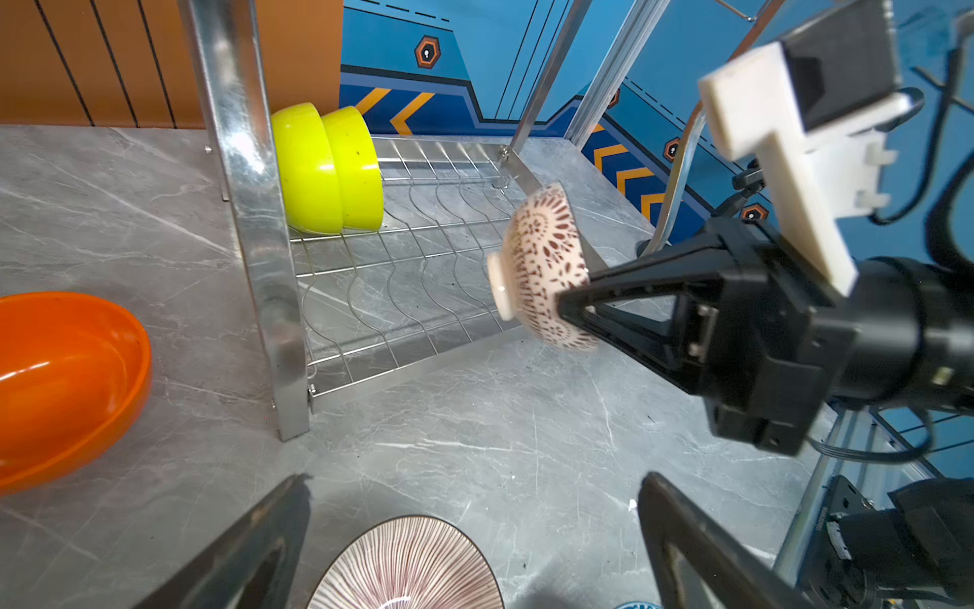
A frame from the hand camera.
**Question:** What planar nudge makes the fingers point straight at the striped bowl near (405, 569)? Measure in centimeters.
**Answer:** Left: 4.6 centimetres and down: 15.9 centimetres.

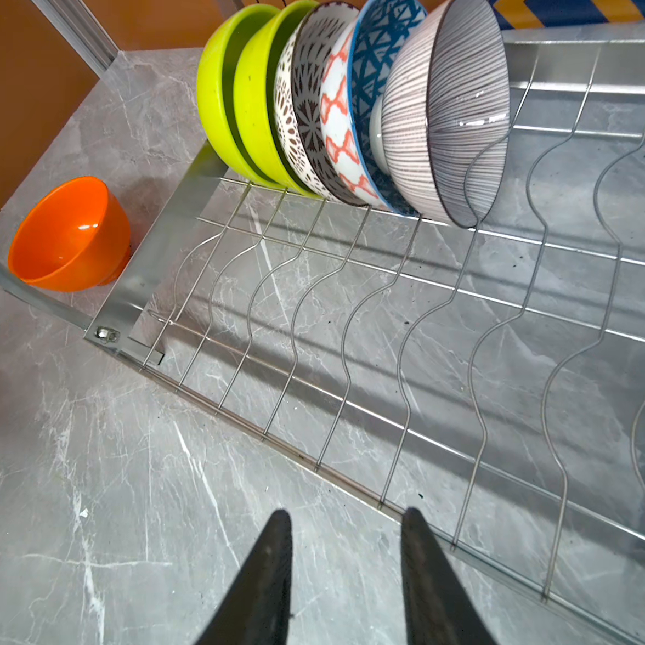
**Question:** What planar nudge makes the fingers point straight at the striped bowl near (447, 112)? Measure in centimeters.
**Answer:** Right: 6.7 centimetres and up: 9.3 centimetres.

